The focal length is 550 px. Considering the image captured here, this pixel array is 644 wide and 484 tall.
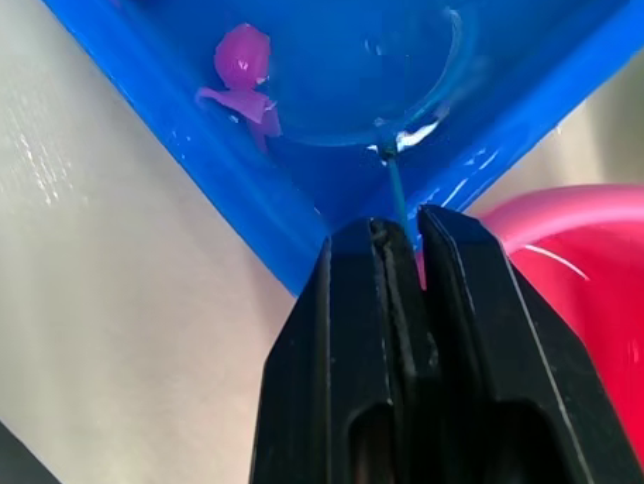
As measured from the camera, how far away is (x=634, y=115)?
0.189m

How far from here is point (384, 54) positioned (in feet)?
0.598

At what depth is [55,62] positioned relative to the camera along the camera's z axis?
7.68 inches

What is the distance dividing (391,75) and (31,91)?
126 mm

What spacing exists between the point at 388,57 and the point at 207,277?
3.86 inches

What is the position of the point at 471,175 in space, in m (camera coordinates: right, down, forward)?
(0.041, -0.018, 0.150)

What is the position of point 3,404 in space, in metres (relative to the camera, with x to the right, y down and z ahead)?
(-0.111, 0.057, 0.203)

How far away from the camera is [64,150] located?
0.651ft

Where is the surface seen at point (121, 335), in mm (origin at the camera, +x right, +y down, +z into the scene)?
(-70, 32, 201)

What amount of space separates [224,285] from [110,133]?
0.218 feet

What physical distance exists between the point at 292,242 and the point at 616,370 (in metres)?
0.113

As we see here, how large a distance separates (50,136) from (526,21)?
172 millimetres

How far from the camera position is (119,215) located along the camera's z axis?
0.198 meters

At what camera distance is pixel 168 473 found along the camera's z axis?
203mm

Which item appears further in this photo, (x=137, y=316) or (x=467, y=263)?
(x=137, y=316)

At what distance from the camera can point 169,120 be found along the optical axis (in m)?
0.163

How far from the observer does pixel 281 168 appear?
18.2 centimetres

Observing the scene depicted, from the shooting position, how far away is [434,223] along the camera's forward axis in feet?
0.259

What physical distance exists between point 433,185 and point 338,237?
7.8 centimetres
